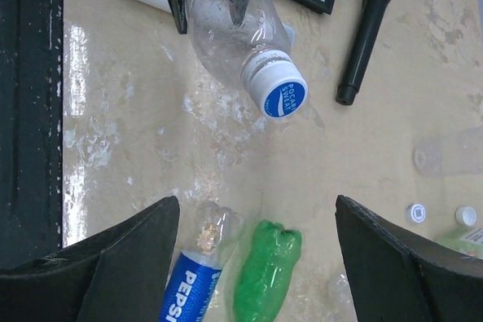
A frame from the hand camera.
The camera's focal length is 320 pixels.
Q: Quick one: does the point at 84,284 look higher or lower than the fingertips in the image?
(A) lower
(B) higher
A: (A)
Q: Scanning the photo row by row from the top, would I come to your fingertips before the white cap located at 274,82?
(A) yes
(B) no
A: (B)
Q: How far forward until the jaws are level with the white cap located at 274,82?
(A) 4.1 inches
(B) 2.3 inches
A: (B)
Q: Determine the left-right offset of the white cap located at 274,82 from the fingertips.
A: right 0.3 inches
